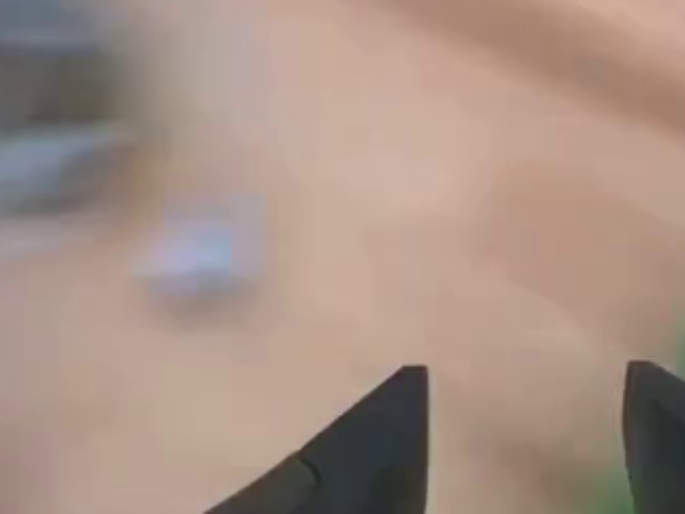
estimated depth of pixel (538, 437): 231 millimeters.
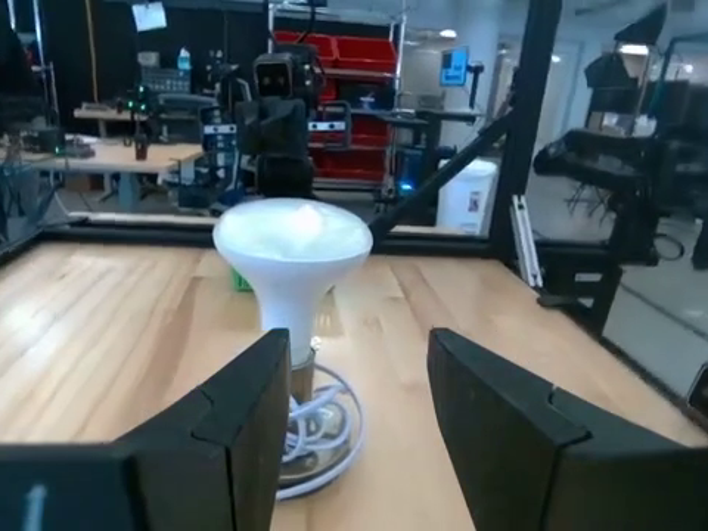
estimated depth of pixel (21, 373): 387 millimeters.
